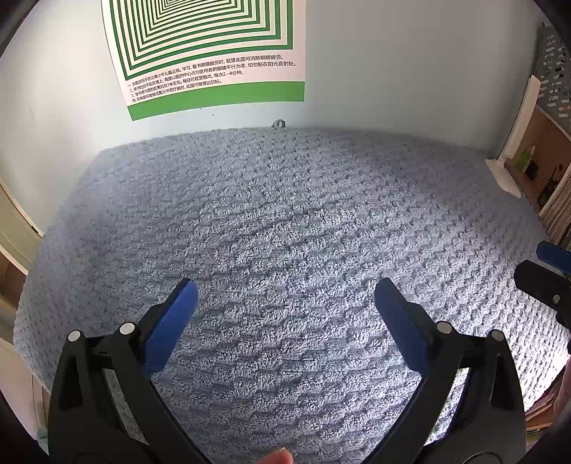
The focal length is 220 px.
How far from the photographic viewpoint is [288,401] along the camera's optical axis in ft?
0.568

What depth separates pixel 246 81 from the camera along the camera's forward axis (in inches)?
15.16

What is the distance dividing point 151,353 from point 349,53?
20.13 inches

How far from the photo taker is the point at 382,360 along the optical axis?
0.192 metres

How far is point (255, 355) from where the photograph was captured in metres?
0.204

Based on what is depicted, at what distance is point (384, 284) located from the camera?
0.322 ft

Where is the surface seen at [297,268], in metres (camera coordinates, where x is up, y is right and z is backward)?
(-0.044, 0.015, -0.262)

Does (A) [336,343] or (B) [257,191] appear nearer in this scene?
(A) [336,343]

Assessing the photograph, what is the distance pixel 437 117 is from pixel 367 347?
0.540 meters

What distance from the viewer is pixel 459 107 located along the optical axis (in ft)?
1.172

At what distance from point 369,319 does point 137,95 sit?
0.663 meters

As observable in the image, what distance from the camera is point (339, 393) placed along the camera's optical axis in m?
0.175

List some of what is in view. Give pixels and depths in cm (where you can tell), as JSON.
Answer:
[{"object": "wooden shelf", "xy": [543, 171]}, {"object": "blue towel", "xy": [285, 221], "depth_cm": 30.3}]

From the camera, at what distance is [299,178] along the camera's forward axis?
0.358m

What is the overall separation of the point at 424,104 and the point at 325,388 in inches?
22.81

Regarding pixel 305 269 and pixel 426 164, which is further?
pixel 426 164

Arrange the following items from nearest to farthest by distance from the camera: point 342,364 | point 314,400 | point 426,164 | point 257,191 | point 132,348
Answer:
point 132,348 < point 314,400 < point 342,364 < point 257,191 < point 426,164

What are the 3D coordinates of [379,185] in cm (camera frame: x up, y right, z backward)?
(7.9, 16.0, -34.7)
